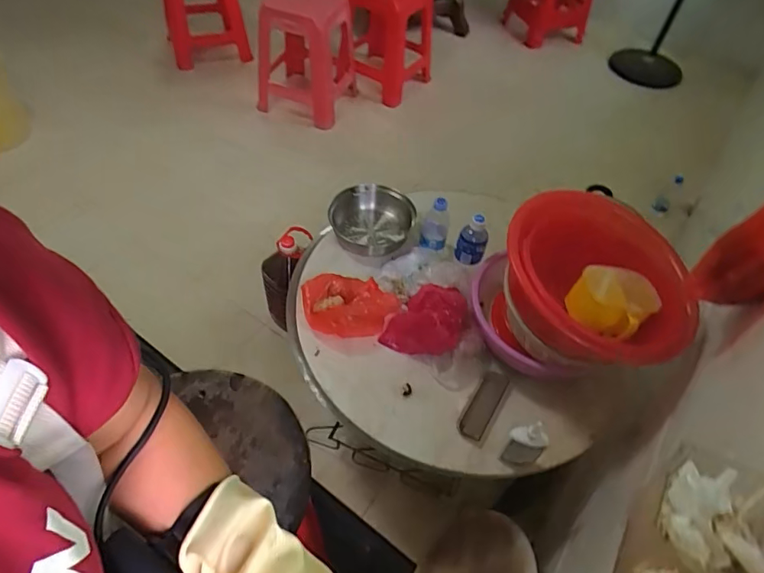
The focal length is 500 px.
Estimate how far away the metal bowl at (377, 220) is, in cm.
127.2
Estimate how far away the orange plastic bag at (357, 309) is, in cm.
109.1
